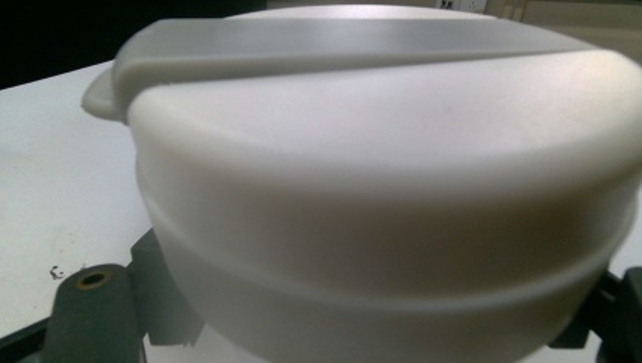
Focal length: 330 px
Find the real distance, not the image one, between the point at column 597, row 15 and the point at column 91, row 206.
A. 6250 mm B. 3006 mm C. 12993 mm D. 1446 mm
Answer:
D.
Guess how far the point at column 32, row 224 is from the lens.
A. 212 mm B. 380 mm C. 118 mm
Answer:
A.
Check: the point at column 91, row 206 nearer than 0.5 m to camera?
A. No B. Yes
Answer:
B.
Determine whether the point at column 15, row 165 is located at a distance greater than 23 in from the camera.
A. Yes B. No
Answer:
B.
